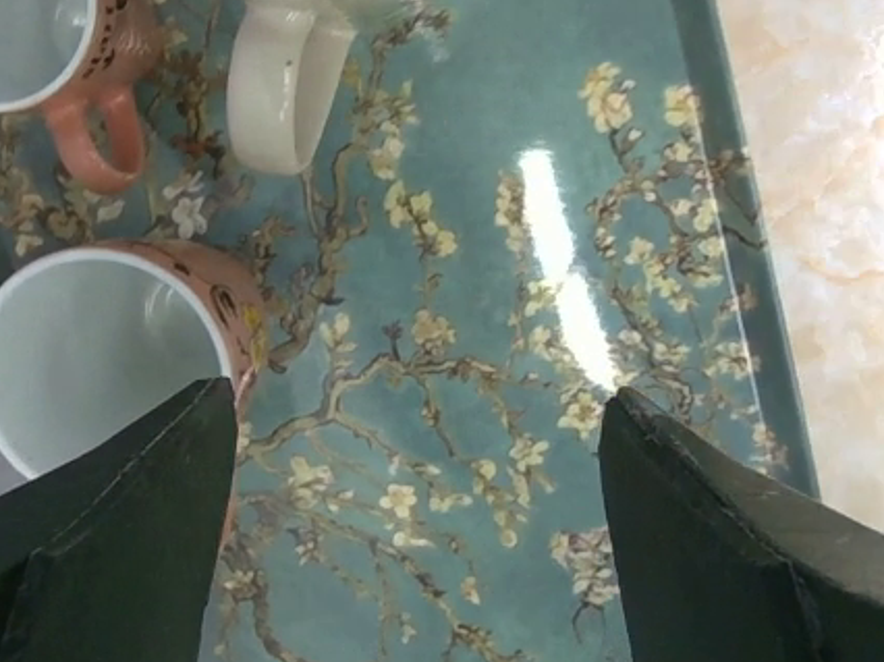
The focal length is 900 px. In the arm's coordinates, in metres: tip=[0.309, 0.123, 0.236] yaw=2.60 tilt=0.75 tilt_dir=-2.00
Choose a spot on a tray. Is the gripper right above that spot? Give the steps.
Tray: at (507, 258)
Where the gripper would land: (465, 277)
Error right in the image ≈ 0.016 m
Error up in the image ≈ 0.008 m
Image right, in the arm's axes = (cos(yaw), sin(yaw)) = (cos(2.60), sin(2.60)) = (-0.857, 0.516)
Image up, in the arm's axes = (-sin(yaw), cos(yaw)) = (-0.516, -0.857)
Move = error right * image right + error up * image up = 0.016 * (-0.857, 0.516) + 0.008 * (-0.516, -0.857) = (-0.018, 0.001) m
Goal = tip + move = (0.309, 0.123) + (-0.018, 0.001) = (0.291, 0.124) m
Length of the move = sqrt((-0.018)^2 + 0.001^2) = 0.018 m
Lined up (within 0.02 m)? 0.018 < 0.02, so yes
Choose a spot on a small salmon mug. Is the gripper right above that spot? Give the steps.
Small salmon mug: at (121, 320)
Where the gripper would land: (465, 277)
Error right in the image ≈ -0.132 m
Error up in the image ≈ -0.016 m
Image right, in the arm's axes = (cos(yaw), sin(yaw)) = (cos(2.60), sin(2.60)) = (-0.857, 0.516)
Image up, in the arm's axes = (-sin(yaw), cos(yaw)) = (-0.516, -0.857)
Move = error right * image right + error up * image up = -0.132 * (-0.857, 0.516) + (-0.016) * (-0.516, -0.857) = (0.121, -0.054) m
Goal = tip + move = (0.309, 0.123) + (0.121, -0.054) = (0.430, 0.069) m
Length of the move = sqrt(0.121^2 + (-0.054)^2) = 0.133 m
Lined up (within 0.02 m)? 0.133 >= 0.02, so no
